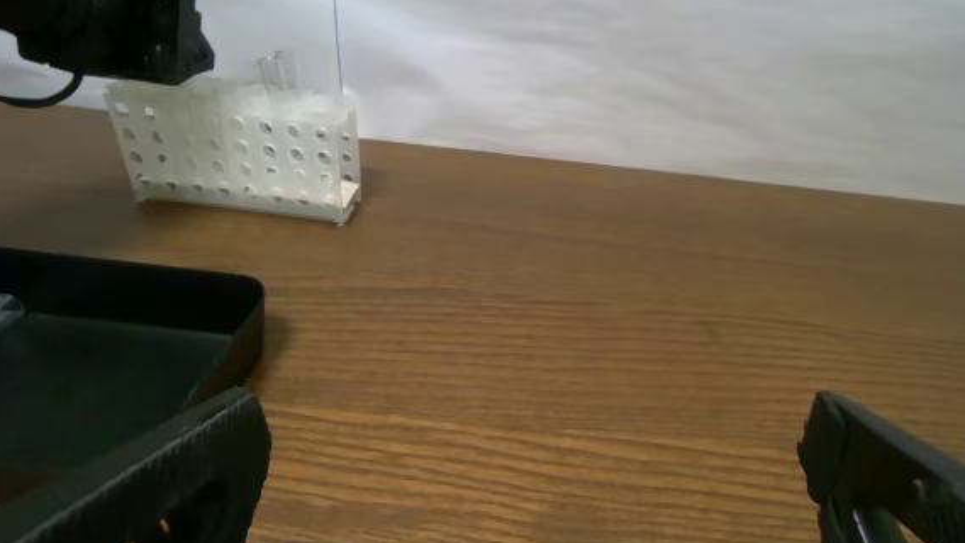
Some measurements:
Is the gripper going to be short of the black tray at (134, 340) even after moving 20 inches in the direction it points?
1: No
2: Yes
1: No
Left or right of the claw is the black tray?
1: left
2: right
1: left
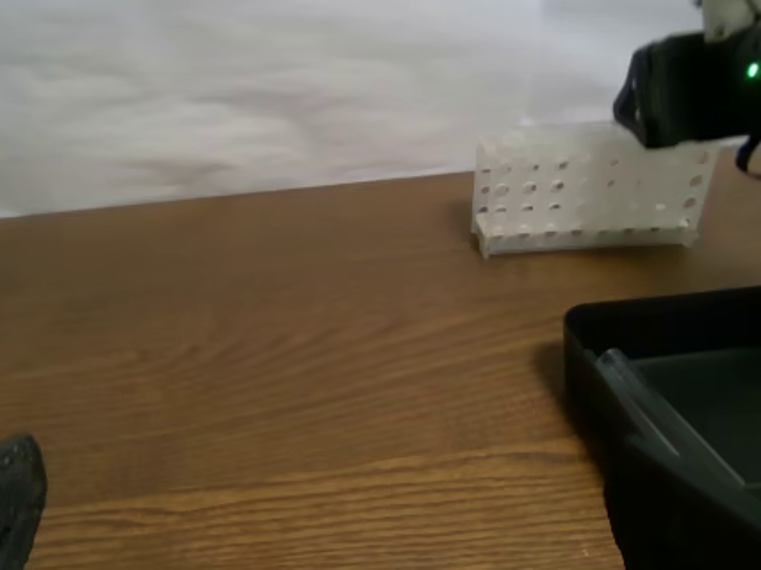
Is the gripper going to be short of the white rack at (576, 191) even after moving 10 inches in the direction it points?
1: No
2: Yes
2: Yes
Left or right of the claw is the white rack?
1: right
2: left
1: right
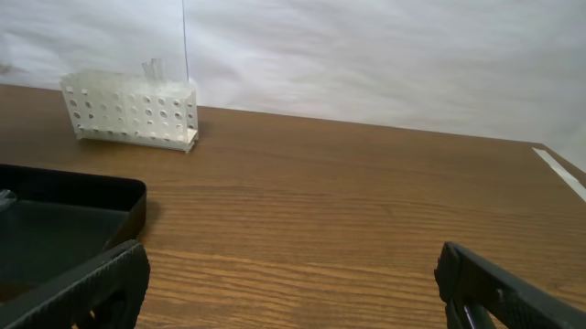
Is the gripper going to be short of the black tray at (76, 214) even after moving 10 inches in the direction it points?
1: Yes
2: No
2: No
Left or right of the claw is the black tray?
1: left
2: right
1: left
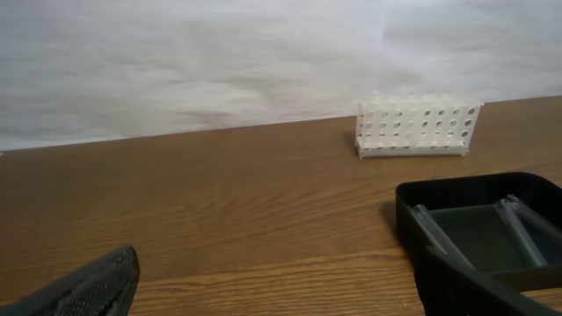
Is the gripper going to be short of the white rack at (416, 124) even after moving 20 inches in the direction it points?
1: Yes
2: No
2: No
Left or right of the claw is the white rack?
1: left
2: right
2: right
